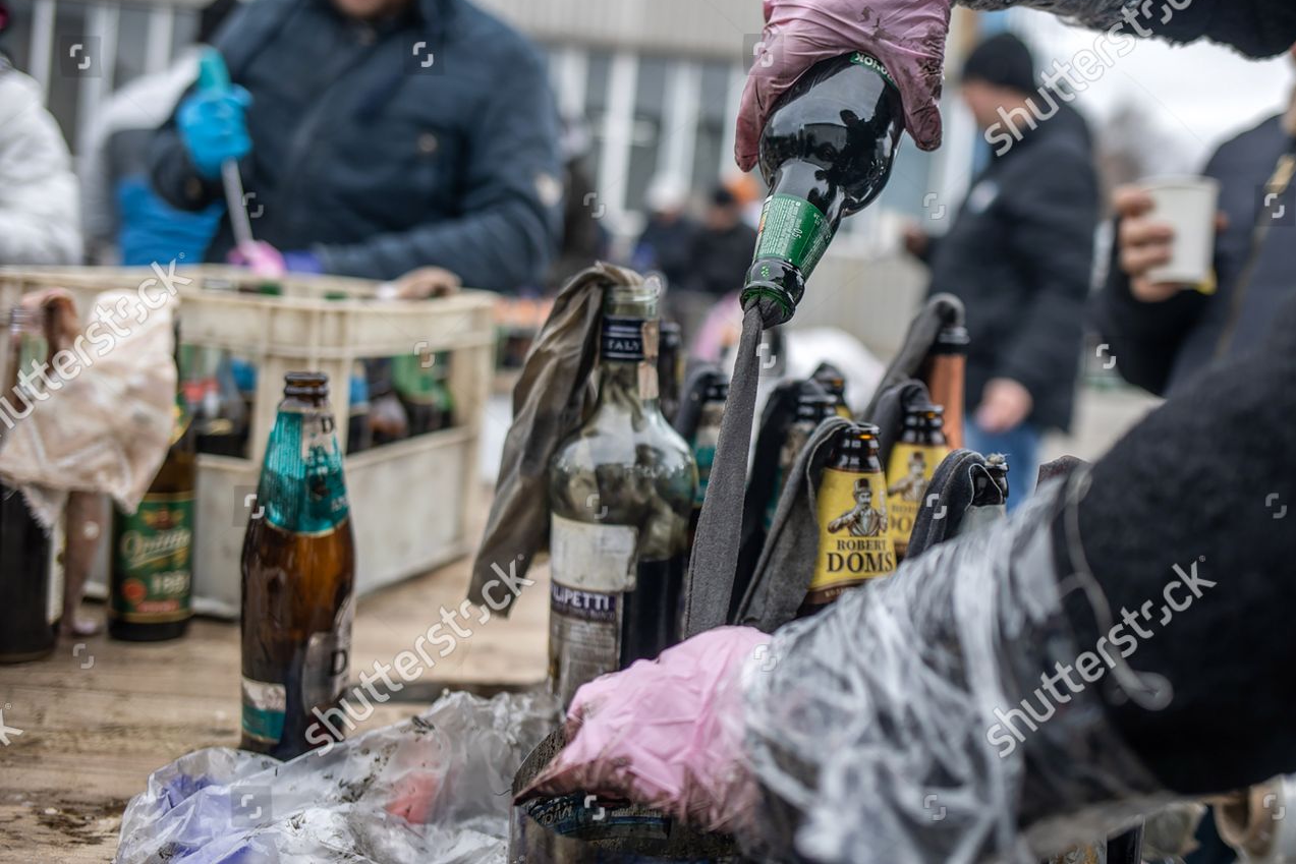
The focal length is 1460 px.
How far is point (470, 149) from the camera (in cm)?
169.5
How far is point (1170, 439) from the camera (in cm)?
53.3
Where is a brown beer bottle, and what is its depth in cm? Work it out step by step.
Location: (298, 577)
Edge pixels: (286, 757), (311, 372)
Span in pixels = √((311 − 286)² + (757 − 372)²) = 386 px
Physical span ≈ 24.4 cm
Depth = focal length × physical span ÷ span in pixels = 1460 × 24.4 ÷ 386 = 92.3 cm
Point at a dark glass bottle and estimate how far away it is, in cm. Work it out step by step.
Location: (620, 510)
Edge pixels: (605, 672), (638, 288)
Span in pixels = √((638 − 605)² + (672 − 288)²) = 385 px
Physical span ≈ 23.5 cm
Depth = focal length × physical span ÷ span in pixels = 1460 × 23.5 ÷ 385 = 89.1 cm
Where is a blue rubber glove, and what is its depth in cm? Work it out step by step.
Location: (214, 127)
Edge pixels: (204, 178), (222, 88)
Span in pixels = √((222 − 204)² + (178 − 88)²) = 92 px
Physical span ≈ 9.8 cm
Depth = focal length × physical span ÷ span in pixels = 1460 × 9.8 ÷ 92 = 155.5 cm
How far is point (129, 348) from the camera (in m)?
1.063
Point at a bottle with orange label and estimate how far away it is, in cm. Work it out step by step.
Location: (849, 519)
Edge pixels: (836, 600), (864, 423)
Span in pixels = √((864 − 836)² + (600 − 423)²) = 179 px
Physical span ≈ 10.1 cm
Depth = focal length × physical span ÷ span in pixels = 1460 × 10.1 ÷ 179 = 82.4 cm
